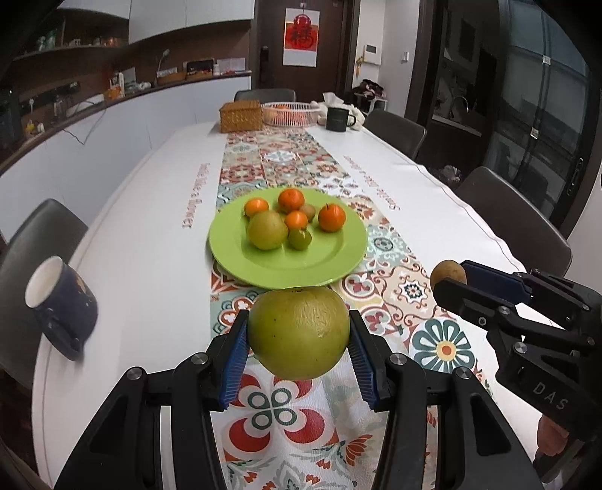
Would the large green pear at pixel [299, 332] be too wide for fingers opened to 20 millimeters? Reply YES or NO.
YES.
On screen, must the black mug move down or up to reach the small green fruit at pixel [300, 239]?
down
In the camera's frame, what displacement brings the small green fruit at pixel [300, 239] to where the green plate at pixel [339, 251] is? Give left/right, up/down and forward/back. Measure in mm. Count right and up and forward as positive.
51, -15, 7
What depth direction, closer to the camera or farther from it, takes the pink basket at pixel [291, 112] to the green plate at pixel [339, 251]?
closer
To place the green plate at pixel [339, 251] at the wicker box at pixel [241, 115], which direction across the image would it travel, left or right?
left
